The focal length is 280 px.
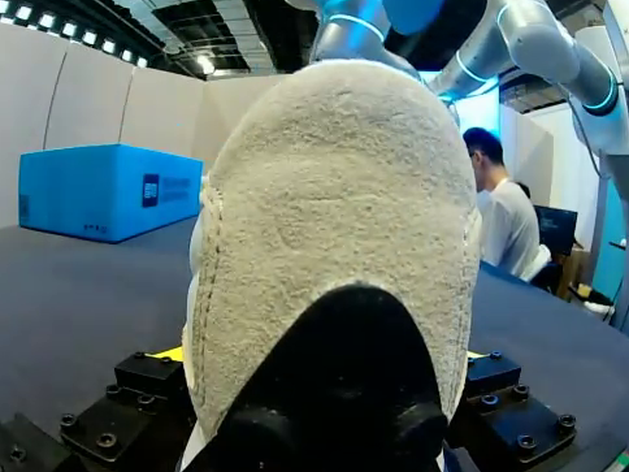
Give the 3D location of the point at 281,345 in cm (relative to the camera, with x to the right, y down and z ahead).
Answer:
(-0.6, 2.0, 4.8)

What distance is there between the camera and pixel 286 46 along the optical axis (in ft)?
15.11

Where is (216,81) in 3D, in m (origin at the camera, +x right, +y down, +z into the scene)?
(-1.013, -1.584, 2.374)

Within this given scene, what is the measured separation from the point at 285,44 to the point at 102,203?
5722mm

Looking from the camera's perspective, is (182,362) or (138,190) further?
(138,190)

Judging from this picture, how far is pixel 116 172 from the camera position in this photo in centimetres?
30.0

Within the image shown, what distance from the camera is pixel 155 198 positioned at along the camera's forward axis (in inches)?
16.71

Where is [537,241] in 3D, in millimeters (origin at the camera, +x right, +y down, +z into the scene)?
(843, 19, 791)

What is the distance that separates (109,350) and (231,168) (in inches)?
5.64

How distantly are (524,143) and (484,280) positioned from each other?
8.507 feet

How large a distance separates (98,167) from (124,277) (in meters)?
0.20

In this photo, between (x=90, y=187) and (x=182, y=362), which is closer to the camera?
(x=182, y=362)

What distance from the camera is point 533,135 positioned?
1.98m

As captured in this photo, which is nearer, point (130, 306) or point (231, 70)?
point (130, 306)

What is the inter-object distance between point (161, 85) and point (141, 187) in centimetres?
245.5

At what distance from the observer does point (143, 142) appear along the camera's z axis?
2.09m

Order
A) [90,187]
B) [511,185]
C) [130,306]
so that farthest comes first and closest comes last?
[511,185] > [90,187] > [130,306]

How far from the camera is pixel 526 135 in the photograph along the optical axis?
1.97 metres

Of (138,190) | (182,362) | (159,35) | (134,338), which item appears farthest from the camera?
(159,35)

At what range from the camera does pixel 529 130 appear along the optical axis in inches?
77.48

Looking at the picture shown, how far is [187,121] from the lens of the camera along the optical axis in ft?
7.98

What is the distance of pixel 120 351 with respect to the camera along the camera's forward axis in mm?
120

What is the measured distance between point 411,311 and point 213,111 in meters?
2.89
